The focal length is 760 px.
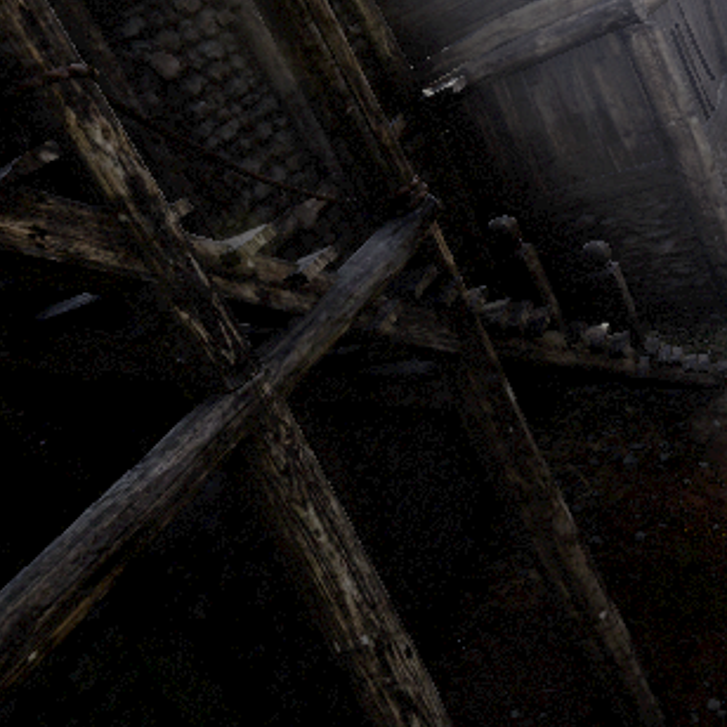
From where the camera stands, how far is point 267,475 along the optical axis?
150 inches

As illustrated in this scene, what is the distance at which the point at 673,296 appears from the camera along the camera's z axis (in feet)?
43.7

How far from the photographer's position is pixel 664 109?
39.5ft

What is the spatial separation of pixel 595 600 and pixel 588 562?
33 centimetres

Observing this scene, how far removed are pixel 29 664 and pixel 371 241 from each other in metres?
3.38

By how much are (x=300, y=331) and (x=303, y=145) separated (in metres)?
4.71

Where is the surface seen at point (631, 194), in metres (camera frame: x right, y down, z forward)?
(4.05, -2.67, 12.86)

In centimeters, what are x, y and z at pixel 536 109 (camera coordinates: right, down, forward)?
(267, -410, 1287)

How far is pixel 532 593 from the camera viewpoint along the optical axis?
897 cm

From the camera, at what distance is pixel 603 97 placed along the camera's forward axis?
1237cm

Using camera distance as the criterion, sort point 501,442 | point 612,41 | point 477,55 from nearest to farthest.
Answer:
1. point 501,442
2. point 612,41
3. point 477,55

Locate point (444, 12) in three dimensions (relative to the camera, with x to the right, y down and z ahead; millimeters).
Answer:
(1241, -5774, 12815)

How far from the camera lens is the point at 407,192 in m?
5.36

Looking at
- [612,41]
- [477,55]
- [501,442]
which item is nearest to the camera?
[501,442]

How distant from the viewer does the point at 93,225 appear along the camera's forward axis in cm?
319

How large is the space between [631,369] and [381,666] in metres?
5.26

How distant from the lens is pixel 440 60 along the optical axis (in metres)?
13.2

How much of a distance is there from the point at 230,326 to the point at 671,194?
10.7 m

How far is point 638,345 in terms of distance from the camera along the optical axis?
358 inches

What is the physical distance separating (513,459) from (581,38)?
8.45 metres

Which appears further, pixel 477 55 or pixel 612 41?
pixel 477 55
